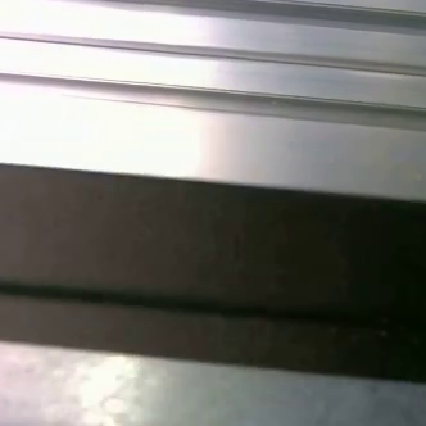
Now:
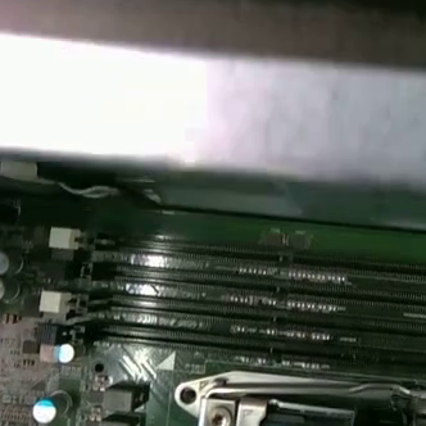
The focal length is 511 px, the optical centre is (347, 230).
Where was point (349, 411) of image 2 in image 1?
out of view
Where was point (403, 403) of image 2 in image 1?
out of view
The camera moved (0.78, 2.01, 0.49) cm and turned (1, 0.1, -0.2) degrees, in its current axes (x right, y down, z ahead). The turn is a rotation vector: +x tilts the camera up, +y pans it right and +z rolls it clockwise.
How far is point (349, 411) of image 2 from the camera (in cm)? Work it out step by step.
In image 1: out of view, so can't triangulate
Estimated depth ≈ 16.9 cm
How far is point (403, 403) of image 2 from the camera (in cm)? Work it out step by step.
In image 1: out of view, so can't triangulate
Estimated depth ≈ 17.1 cm
